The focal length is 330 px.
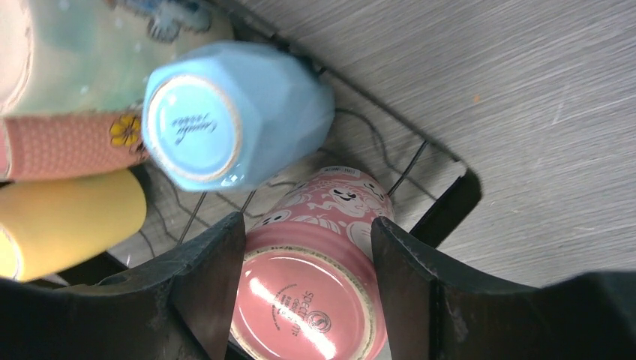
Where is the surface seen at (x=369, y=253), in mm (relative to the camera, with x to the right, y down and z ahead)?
(24, 31, 142)

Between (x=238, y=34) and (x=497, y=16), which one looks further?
(x=238, y=34)

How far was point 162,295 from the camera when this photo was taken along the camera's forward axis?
0.222 feet

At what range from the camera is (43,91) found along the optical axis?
13.1cm

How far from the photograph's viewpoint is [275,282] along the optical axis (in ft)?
0.479

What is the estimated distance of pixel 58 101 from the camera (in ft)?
0.458

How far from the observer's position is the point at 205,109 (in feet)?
0.456

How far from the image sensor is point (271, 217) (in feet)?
0.510

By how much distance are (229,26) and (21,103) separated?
142 millimetres

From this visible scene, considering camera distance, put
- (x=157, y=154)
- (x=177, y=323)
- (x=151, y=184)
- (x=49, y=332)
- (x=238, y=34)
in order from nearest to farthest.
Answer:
(x=49, y=332), (x=177, y=323), (x=157, y=154), (x=238, y=34), (x=151, y=184)

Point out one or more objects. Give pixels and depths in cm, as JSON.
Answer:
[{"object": "pink cup", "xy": [315, 292], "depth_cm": 14.3}, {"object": "light blue cup", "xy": [232, 112], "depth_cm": 13.5}]

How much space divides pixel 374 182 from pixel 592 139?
0.153 meters

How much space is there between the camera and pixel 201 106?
13.9cm

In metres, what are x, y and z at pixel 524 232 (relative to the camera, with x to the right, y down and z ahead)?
(0.165, 0.038, 0.251)

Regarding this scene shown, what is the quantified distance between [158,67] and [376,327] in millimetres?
169

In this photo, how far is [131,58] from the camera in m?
0.155

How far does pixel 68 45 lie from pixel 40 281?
9.49 inches

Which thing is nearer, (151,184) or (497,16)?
(497,16)
